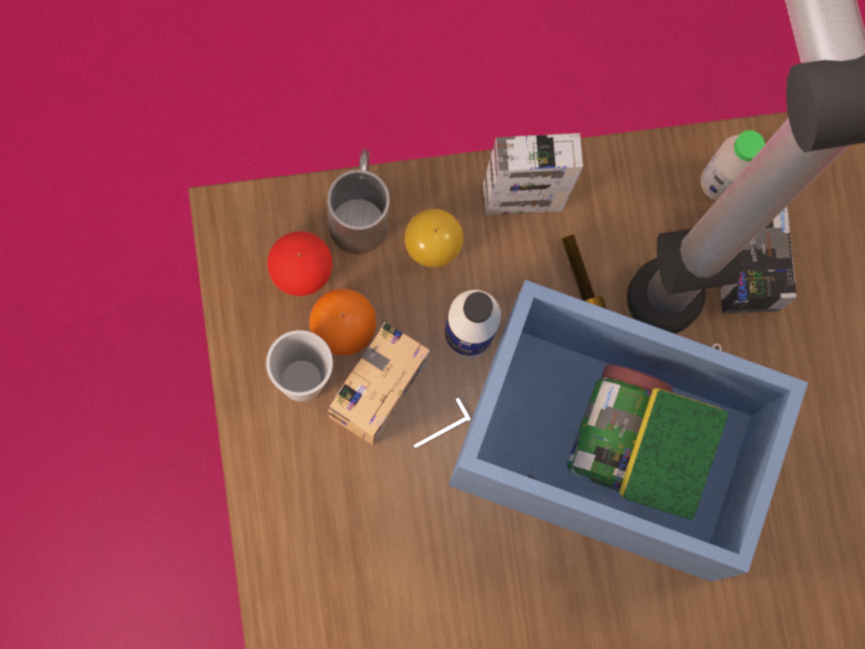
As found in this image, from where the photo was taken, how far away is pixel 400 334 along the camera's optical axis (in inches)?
69.21

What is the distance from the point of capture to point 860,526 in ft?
5.958

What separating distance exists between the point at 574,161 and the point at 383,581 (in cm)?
48.7

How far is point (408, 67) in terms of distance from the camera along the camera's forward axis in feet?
9.285

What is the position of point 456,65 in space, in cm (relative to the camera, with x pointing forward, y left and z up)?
(283.5, -4.1, 43.9)

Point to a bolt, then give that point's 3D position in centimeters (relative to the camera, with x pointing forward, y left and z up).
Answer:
[580,272], at (183.6, -16.3, 5.7)

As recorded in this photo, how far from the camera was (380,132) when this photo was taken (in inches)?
110.40

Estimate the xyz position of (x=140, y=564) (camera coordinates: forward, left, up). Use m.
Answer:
(2.640, 0.460, -0.378)

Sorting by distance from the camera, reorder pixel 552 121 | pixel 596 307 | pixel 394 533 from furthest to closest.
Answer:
pixel 552 121 > pixel 394 533 > pixel 596 307

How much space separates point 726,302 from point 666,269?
18.9 cm

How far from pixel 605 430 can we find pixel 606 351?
0.126 meters

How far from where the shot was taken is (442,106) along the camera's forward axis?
9.249 ft

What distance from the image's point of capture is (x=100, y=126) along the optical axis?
278.1cm

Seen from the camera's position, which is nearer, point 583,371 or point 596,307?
point 596,307

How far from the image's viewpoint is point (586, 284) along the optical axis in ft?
6.013

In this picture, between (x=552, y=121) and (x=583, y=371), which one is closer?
(x=583, y=371)

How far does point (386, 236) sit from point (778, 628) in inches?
23.62

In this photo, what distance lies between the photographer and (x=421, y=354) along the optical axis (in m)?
1.755
